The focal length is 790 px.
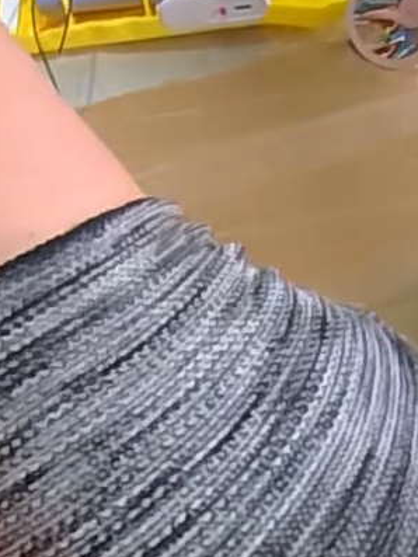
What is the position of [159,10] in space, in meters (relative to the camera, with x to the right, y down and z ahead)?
(-0.022, -0.118, 0.343)

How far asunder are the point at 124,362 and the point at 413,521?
0.052 m

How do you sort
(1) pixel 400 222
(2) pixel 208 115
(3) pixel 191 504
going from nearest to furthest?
(3) pixel 191 504, (1) pixel 400 222, (2) pixel 208 115

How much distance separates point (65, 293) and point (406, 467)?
2.48 inches

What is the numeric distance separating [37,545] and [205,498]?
2.7 centimetres

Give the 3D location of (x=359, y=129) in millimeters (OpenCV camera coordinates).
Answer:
(63, -62, 320)

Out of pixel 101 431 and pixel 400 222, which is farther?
pixel 400 222

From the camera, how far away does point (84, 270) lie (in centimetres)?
13.8

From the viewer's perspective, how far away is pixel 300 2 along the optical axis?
34.6cm

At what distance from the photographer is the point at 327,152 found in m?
0.313

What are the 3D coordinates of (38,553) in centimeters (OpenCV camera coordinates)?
(-2.6, 4.2, 12.5)

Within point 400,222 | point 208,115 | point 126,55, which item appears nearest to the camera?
point 400,222

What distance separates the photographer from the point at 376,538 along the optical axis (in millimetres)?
119

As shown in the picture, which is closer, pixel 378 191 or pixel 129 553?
pixel 129 553

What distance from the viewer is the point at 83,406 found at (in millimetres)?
125

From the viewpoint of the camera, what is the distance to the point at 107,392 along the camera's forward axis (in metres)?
0.126

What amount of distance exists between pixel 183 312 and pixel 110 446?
2.7 cm

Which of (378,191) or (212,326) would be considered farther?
(378,191)

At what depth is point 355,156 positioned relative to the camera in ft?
1.019

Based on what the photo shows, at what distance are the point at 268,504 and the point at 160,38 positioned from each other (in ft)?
0.929

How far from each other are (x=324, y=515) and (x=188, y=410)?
2.6 centimetres

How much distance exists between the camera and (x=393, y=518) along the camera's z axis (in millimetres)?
121

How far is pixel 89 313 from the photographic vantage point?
13.3cm
